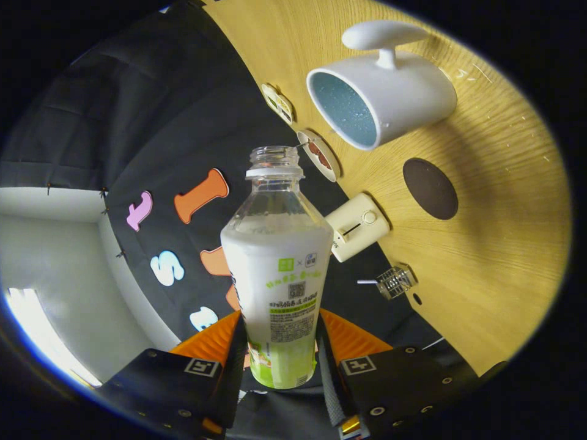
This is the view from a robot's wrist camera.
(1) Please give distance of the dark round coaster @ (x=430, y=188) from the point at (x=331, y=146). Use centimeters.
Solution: 28.0
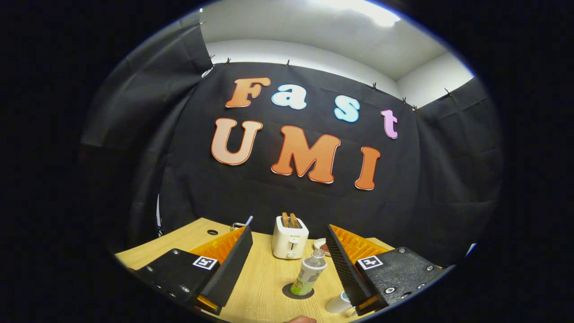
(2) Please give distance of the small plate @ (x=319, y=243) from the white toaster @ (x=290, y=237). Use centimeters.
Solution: 24.1
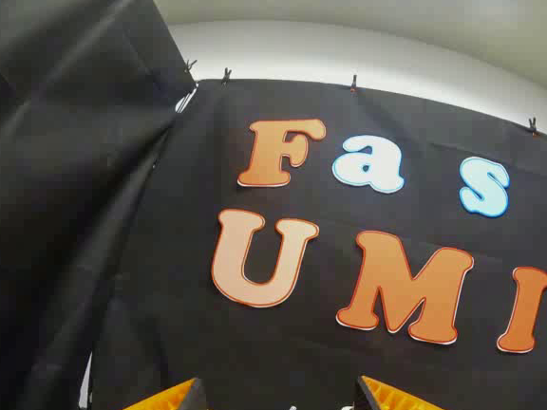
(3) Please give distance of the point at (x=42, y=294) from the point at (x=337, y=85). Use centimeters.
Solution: 127.5
